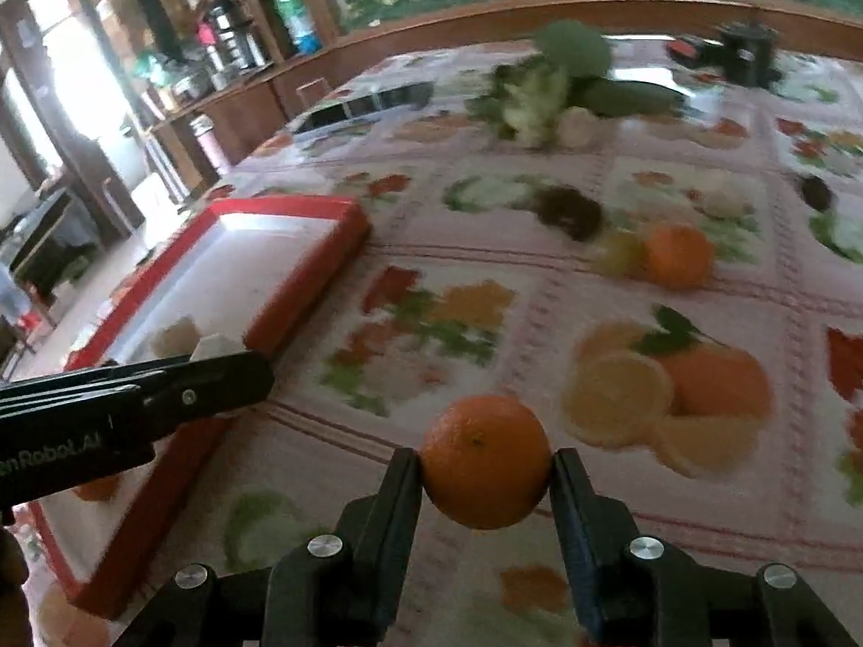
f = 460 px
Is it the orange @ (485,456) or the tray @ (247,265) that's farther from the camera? The tray is the more distant one.
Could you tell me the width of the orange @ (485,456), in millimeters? About 32mm, judging by the image.
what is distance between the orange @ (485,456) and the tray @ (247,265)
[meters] They're about 0.289m apart.
